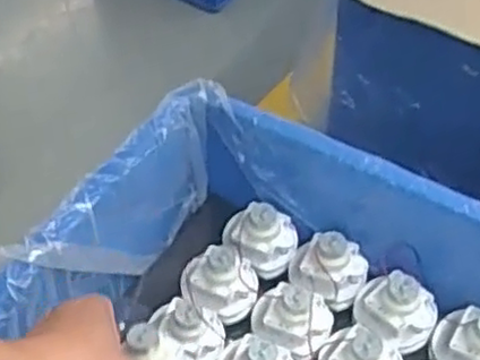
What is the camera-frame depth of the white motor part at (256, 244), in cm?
71.0
